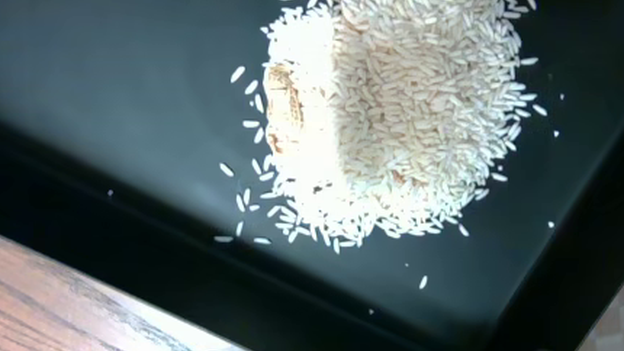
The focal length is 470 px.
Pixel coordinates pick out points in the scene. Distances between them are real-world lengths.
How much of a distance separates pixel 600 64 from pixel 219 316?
0.170 meters

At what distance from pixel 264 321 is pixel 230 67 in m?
0.095

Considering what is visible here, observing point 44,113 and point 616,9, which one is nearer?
point 616,9

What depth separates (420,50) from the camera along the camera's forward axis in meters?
0.173

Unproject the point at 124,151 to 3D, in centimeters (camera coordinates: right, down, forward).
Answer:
(-7.1, -0.9, 19.3)

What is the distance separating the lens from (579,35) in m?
0.171

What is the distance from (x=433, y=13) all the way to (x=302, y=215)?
0.298 feet

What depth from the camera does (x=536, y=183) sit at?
182 mm

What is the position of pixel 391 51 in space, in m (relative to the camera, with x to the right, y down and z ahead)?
(0.029, -0.045, 0.174)

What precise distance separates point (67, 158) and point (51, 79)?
0.098 ft

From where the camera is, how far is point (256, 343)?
16.0cm

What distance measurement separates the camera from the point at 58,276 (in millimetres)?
207

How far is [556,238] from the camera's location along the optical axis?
18.3 cm

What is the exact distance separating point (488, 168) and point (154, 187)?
0.132 m

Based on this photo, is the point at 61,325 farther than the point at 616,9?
Yes

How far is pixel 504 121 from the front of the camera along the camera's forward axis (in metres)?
0.177

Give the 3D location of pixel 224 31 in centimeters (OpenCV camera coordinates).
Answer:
(-3.1, -5.2, 18.2)

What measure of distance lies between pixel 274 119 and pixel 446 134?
6.6 cm

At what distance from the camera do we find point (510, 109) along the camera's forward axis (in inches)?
6.94

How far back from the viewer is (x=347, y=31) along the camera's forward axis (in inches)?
6.90
